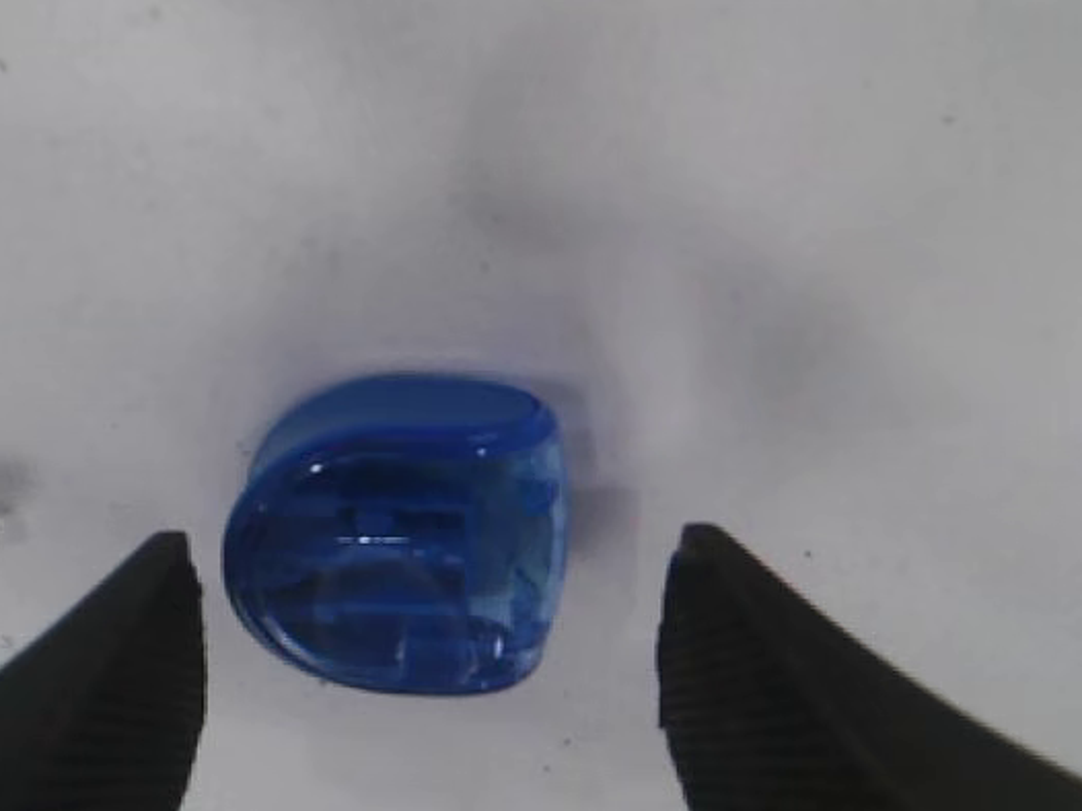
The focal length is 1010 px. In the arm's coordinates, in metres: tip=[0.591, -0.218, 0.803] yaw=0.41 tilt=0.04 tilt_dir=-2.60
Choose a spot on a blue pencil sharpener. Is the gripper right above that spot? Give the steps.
Blue pencil sharpener: at (400, 534)
Where the gripper would land: (426, 556)
Offset right in the picture ≈ -0.003 m
Offset up in the picture ≈ 0.005 m
Picture right, in the arm's axes = (cos(yaw), sin(yaw)) = (cos(0.41), sin(0.41)) = (0.917, 0.399)
Picture up, in the arm's axes = (-sin(yaw), cos(yaw)) = (-0.399, 0.917)
Move = offset right · picture right + offset up · picture up = -0.003 · (0.917, 0.399) + 0.005 · (-0.399, 0.917) = (-0.005, 0.003) m
New position = tip + move = (0.591, -0.218) + (-0.005, 0.003) = (0.586, -0.215) m
Distance to move = √((-0.005)² + 0.003²) = 0.006 m
Lined up (within 0.02 m)? 0.006 < 0.02, so yes
